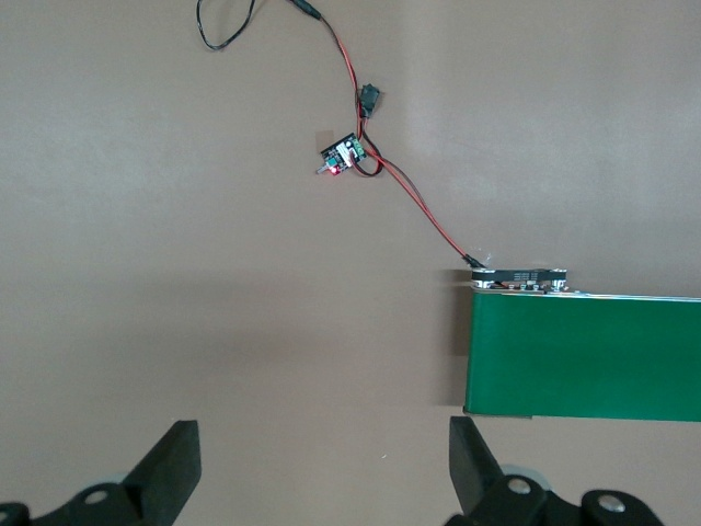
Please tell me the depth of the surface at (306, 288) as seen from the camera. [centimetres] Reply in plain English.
The range from the camera to the surface at (306, 288) is 57cm.
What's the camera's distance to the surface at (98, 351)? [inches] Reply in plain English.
Along the camera's viewing axis, the surface at (98, 351) is 23in out.
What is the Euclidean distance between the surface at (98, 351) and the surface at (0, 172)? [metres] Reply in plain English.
The distance separating the surface at (98, 351) and the surface at (0, 172) is roughly 0.27m.
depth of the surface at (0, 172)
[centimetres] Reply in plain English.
The surface at (0, 172) is at a depth of 56cm.
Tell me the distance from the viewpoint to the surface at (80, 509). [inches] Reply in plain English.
The surface at (80, 509) has a depth from the camera of 4in.
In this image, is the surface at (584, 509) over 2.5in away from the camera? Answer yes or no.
yes
